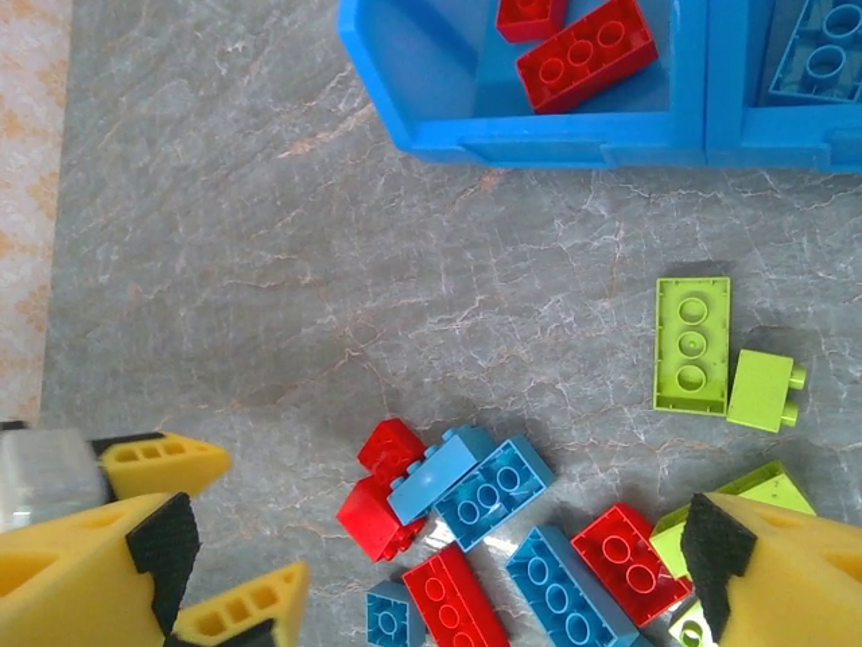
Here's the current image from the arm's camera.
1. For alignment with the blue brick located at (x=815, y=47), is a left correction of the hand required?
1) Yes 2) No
2)
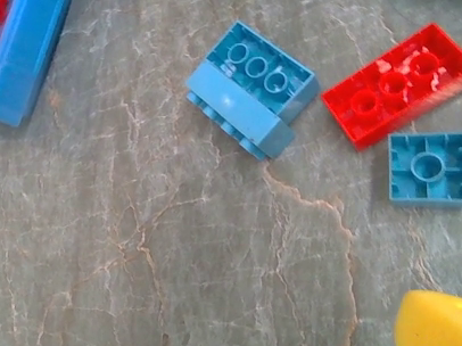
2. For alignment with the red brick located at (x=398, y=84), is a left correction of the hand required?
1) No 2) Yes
1)
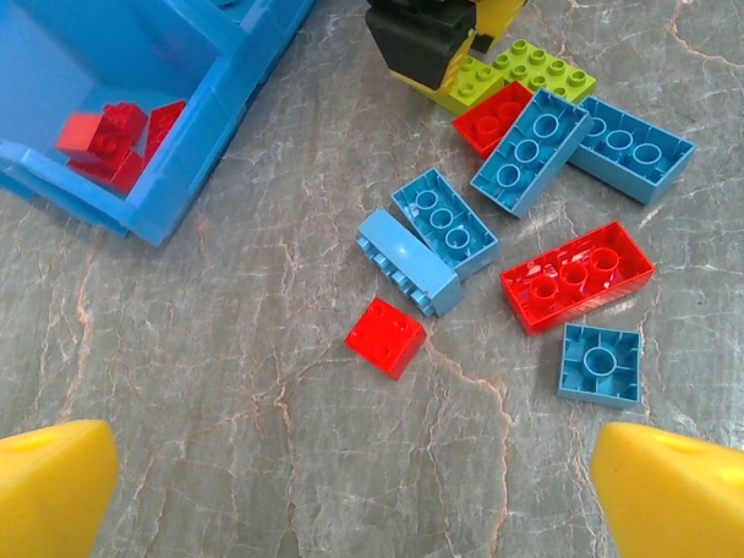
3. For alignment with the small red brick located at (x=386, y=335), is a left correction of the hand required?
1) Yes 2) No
2)
